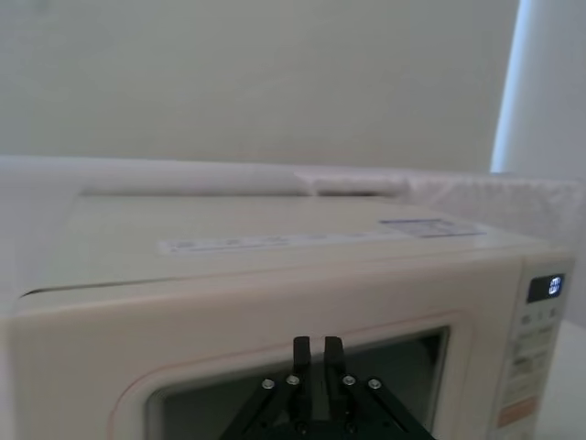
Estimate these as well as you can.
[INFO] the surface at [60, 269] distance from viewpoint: 20 centimeters.
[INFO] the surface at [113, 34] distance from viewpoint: 48 centimeters.
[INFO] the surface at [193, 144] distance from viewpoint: 56 centimeters.
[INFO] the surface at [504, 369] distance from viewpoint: 33 centimeters.
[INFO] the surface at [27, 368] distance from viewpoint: 16 centimeters.
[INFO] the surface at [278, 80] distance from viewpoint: 61 centimeters.
